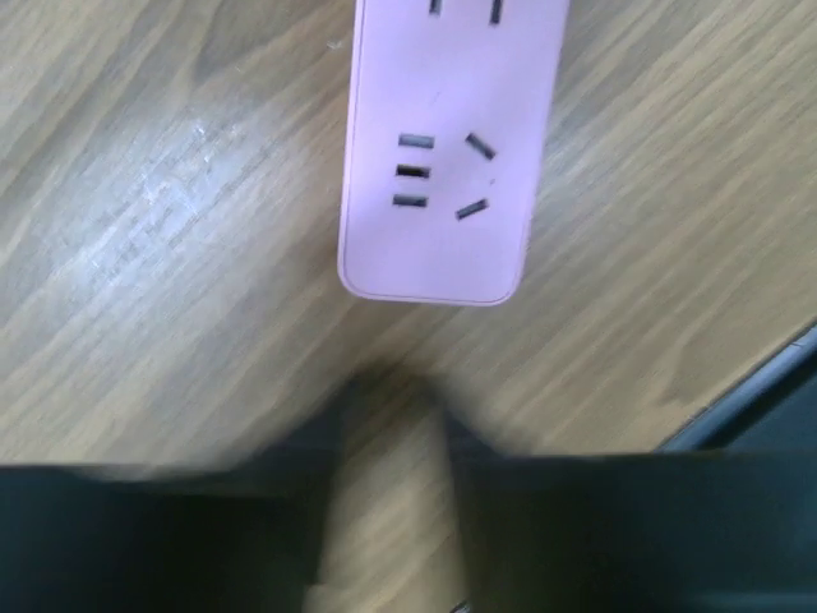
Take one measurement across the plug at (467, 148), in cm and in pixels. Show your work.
Physical size ≈ 5.1 cm
Edges: (347, 140), (541, 154)
Size in the image = sqrt((541 - 347)^2 + (154 - 140)^2) = 195 px
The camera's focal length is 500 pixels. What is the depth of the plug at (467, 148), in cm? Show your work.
Depth = focal length * physical size / size in the image = 500 * 5.1 / 195 = 13.1 cm
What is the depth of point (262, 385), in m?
0.146
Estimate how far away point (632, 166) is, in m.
0.137
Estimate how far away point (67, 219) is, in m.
0.122
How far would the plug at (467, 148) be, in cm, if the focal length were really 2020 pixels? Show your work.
Depth = focal length * physical size / size in the image = 2020 * 5.1 / 195 = 52.8 cm
